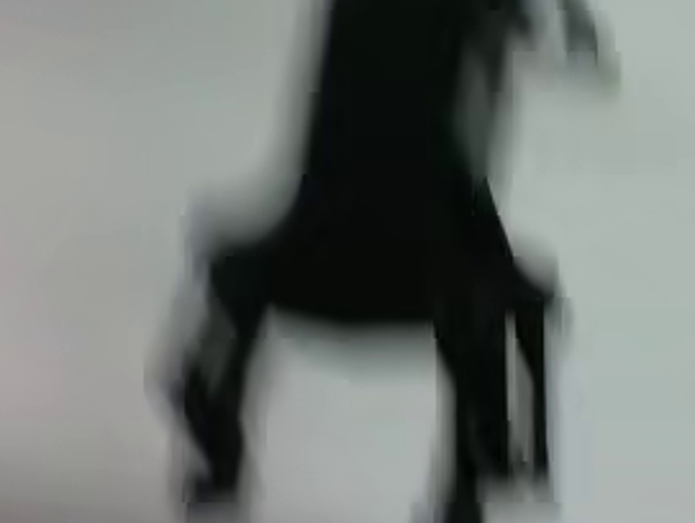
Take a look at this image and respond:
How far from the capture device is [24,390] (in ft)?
1.70

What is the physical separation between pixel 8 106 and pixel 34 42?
0.05 m

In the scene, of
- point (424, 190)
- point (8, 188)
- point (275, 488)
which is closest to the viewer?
point (424, 190)

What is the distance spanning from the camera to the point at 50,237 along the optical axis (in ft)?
1.88

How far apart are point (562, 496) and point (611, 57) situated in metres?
0.25

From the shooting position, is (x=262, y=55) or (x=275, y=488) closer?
(x=275, y=488)

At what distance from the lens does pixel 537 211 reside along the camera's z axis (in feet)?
1.95

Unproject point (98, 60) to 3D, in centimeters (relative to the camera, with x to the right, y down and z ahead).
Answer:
(-10.4, -8.4, 65.7)

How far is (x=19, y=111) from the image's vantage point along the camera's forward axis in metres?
0.63

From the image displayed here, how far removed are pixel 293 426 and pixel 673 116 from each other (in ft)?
0.77

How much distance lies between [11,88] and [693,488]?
0.32m

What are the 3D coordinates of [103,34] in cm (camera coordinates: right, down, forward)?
(-10.4, -9.7, 67.0)

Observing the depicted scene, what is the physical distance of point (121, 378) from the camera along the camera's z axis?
1.716ft

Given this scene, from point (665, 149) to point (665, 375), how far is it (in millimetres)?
128

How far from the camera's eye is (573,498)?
19.36 inches

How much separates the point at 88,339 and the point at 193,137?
0.386 feet

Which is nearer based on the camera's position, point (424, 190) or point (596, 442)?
point (424, 190)

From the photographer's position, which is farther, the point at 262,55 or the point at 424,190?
the point at 262,55

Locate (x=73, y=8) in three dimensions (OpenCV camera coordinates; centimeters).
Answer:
(-11.9, -11.0, 68.4)

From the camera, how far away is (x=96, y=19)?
0.68 m

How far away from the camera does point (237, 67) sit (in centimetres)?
65.7

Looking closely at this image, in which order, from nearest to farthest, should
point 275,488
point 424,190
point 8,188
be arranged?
point 424,190, point 275,488, point 8,188

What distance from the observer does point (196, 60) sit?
2.167 ft
